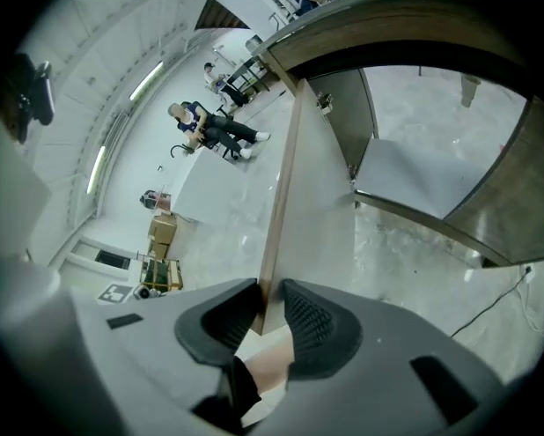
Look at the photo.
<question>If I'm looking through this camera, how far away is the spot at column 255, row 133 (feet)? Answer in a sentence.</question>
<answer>From the viewpoint of this photo, the spot at column 255, row 133 is 5.4 feet away.</answer>
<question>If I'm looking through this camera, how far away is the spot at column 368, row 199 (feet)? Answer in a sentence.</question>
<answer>From the viewpoint of this photo, the spot at column 368, row 199 is 1.6 feet away.</answer>
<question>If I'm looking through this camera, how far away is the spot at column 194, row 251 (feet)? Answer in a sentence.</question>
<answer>From the viewpoint of this photo, the spot at column 194, row 251 is 6.2 feet away.</answer>
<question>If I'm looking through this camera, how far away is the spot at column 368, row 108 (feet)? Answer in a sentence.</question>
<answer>From the viewpoint of this photo, the spot at column 368, row 108 is 1.3 feet away.</answer>
